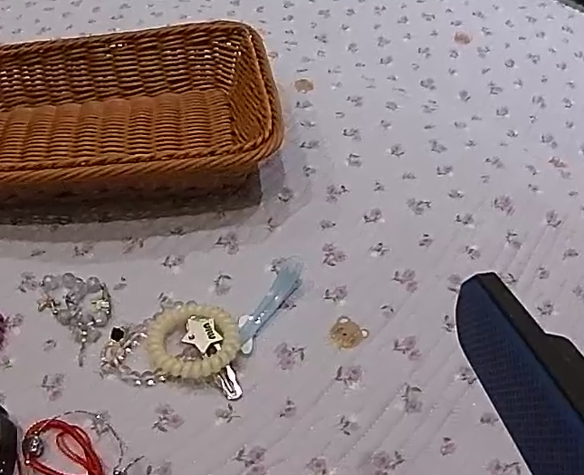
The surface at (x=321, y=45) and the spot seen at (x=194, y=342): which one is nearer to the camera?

The spot seen at (x=194, y=342).

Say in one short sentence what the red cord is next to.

The red cord is next to a thin bracelet with silver-coloured beads.

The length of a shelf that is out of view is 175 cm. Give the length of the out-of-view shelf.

175 cm

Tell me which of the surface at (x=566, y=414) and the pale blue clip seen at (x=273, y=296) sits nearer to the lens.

The surface at (x=566, y=414).

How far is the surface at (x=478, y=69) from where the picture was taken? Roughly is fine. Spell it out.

Fifty-seven centimetres.

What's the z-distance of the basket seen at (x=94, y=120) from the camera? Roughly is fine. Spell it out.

Forty-six centimetres.

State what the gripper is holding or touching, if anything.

Nothing visible

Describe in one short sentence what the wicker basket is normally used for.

It is normally used for holding or storing small items.

